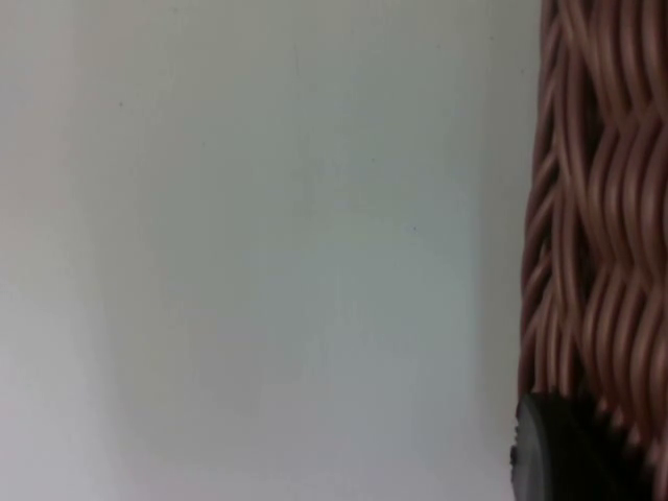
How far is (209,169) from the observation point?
23.3cm

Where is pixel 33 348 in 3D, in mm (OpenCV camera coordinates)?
(-105, 30, 224)

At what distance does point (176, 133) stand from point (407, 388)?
0.14 m

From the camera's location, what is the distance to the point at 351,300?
25.5cm

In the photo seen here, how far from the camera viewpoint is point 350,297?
0.839ft

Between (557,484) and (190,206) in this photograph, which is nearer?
(557,484)

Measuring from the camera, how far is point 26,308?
221 mm

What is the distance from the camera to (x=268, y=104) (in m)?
0.24

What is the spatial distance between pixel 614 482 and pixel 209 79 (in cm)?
18.2

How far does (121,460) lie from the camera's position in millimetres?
240

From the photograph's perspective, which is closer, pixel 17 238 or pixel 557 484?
pixel 557 484

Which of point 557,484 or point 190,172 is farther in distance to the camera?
point 190,172

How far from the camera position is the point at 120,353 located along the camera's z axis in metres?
0.23

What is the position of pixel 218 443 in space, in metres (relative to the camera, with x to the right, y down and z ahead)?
(-0.046, 0.071, 0.251)

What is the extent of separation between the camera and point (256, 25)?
23.0 centimetres

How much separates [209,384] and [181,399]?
12mm

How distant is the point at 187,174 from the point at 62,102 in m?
0.05

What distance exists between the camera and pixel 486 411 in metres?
0.28

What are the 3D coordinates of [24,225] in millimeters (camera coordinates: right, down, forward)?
(-105, -12, 217)

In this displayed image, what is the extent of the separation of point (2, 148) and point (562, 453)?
0.19m

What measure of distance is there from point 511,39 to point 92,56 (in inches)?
6.25
